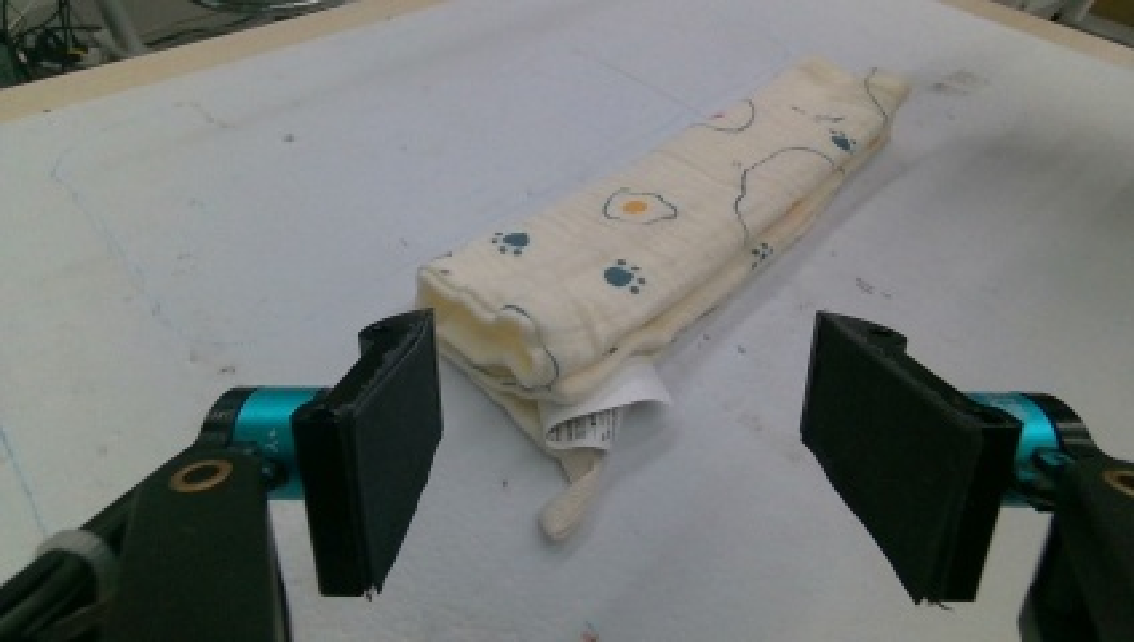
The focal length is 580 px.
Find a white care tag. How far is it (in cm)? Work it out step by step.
Pixel: (581, 423)
Edge pixels: (546, 439), (662, 382)
Size in the image = sqrt((662 - 546)^2 + (439 - 382)^2) = 129 px
Real size: about 4.3 cm
Distance = focal length * real size / size in the image = 580 * 4.3 / 129 = 19.3 cm
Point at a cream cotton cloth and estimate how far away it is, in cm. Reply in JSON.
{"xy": [568, 295], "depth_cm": 18.7}
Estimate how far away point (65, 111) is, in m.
0.295
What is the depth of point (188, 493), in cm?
6.3
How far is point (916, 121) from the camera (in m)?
0.354
